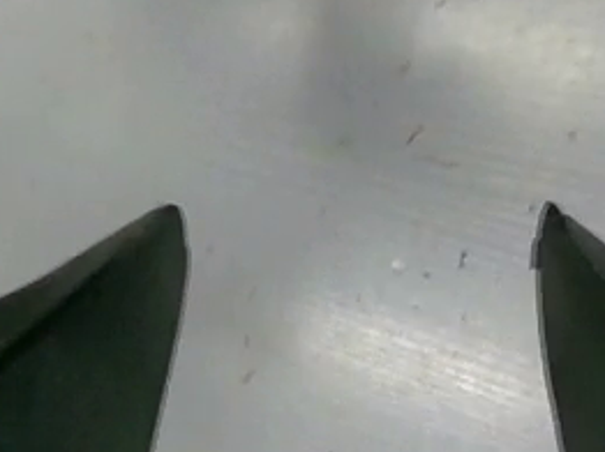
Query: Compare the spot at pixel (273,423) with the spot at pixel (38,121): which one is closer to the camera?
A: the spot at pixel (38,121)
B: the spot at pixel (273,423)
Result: B: the spot at pixel (273,423)
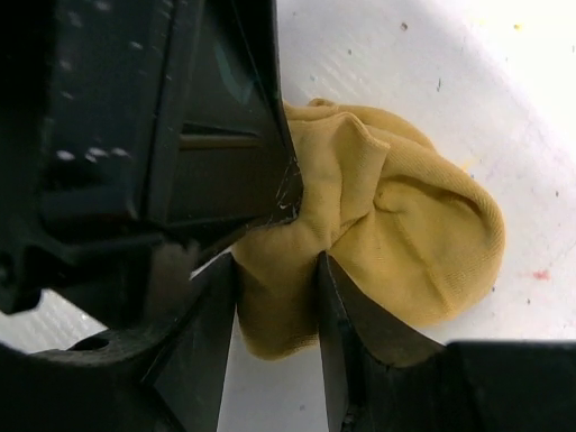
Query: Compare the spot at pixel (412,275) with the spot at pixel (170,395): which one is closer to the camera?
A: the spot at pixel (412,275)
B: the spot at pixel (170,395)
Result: B: the spot at pixel (170,395)
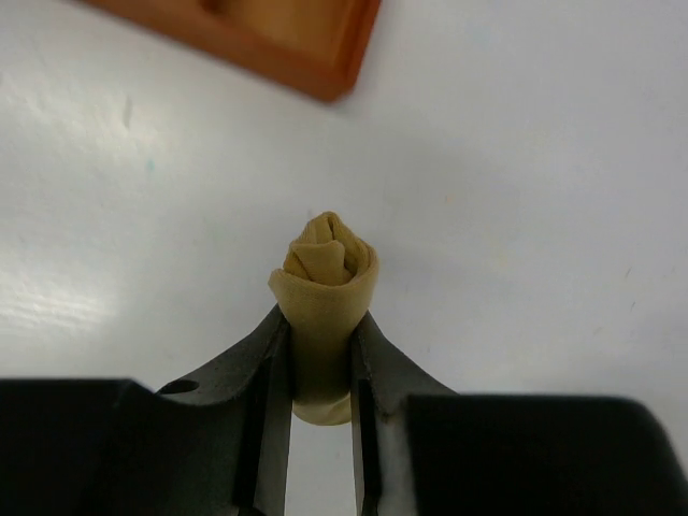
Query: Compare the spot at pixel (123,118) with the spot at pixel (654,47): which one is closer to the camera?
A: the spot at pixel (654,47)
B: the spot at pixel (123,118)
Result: B: the spot at pixel (123,118)
